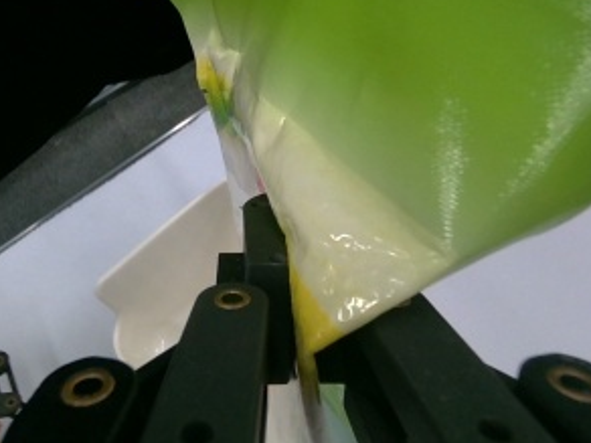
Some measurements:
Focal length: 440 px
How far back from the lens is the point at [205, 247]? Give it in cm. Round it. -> 29 centimeters.
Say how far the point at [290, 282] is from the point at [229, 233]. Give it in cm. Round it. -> 22 centimeters.
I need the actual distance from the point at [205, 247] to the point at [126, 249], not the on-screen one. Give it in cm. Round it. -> 12 centimeters.
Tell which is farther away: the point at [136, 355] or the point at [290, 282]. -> The point at [136, 355].
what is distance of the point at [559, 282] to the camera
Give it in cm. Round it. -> 30 centimeters.
